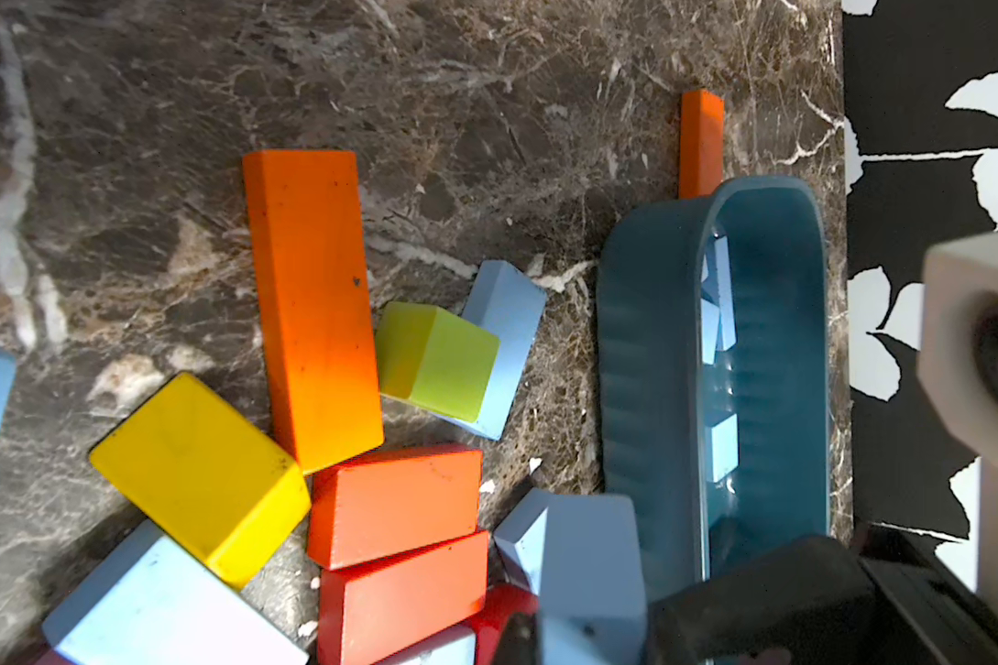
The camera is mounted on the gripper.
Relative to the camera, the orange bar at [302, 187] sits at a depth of 178 mm.
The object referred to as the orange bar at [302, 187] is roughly 87 mm long.
